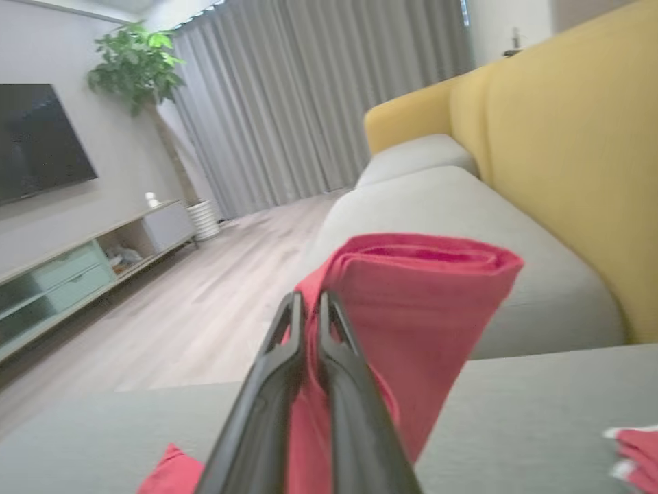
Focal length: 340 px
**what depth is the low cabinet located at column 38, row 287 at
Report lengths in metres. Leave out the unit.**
1.741

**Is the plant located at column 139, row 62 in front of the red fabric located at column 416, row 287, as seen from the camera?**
No

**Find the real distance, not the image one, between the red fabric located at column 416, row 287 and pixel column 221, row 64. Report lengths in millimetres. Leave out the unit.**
4088

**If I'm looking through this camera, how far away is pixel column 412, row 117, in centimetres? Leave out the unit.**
254.4

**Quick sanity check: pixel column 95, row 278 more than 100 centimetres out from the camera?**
Yes

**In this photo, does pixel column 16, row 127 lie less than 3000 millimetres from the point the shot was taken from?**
Yes

